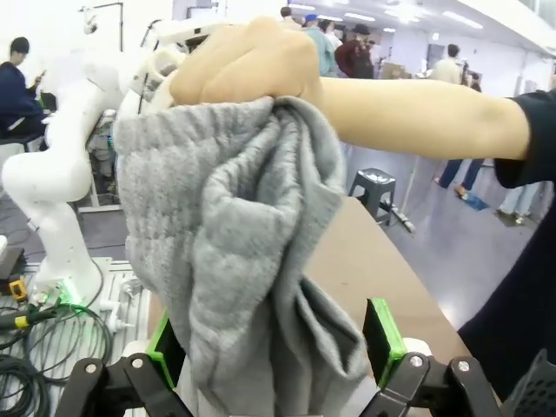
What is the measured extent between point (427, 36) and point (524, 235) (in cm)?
463.6

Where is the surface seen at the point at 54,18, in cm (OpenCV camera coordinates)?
(-218.1, -191.8, 205.4)

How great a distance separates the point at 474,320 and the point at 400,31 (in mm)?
6185

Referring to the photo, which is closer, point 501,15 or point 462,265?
point 462,265

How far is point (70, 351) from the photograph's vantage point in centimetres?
56.5

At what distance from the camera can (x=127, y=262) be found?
854mm

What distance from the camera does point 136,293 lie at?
2.468 ft

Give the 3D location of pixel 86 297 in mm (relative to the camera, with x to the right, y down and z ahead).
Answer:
(-492, 209, 687)

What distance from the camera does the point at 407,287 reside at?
0.661 m

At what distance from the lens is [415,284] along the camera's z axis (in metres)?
0.670

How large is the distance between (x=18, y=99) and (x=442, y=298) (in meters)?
3.489

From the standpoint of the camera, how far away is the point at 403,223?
2519mm

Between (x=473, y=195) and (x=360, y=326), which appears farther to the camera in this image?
(x=473, y=195)

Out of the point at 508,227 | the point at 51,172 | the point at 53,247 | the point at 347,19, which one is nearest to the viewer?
the point at 51,172

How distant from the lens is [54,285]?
632 mm

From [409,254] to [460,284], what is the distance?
1.478 ft

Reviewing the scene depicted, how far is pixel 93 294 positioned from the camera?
2.318 ft

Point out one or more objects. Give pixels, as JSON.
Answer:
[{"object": "cloth", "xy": [235, 261]}]
